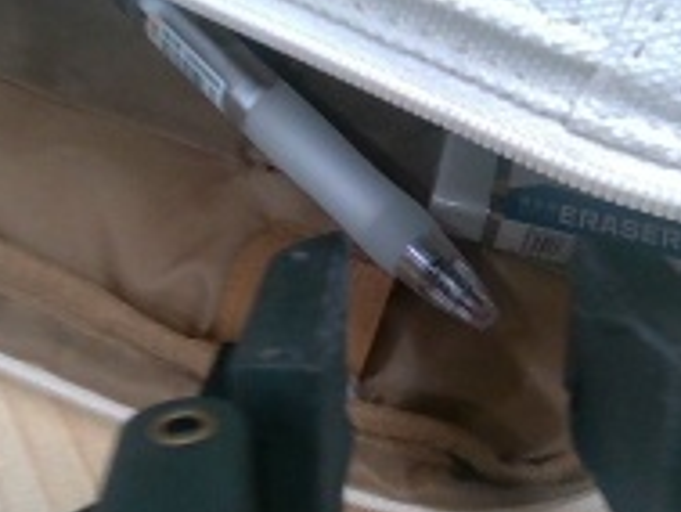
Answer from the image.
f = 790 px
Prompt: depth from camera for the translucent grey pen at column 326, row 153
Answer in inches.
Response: 5.2 in.

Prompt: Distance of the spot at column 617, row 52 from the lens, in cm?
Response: Roughly 7.2 cm from the viewpoint.

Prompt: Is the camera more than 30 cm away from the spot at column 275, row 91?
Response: no

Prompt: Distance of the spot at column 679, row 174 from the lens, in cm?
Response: Depth: 7.5 cm.

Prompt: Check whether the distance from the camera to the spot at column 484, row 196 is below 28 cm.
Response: yes

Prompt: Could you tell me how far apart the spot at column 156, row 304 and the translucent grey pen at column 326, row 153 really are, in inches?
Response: Estimated: 1.5 in.

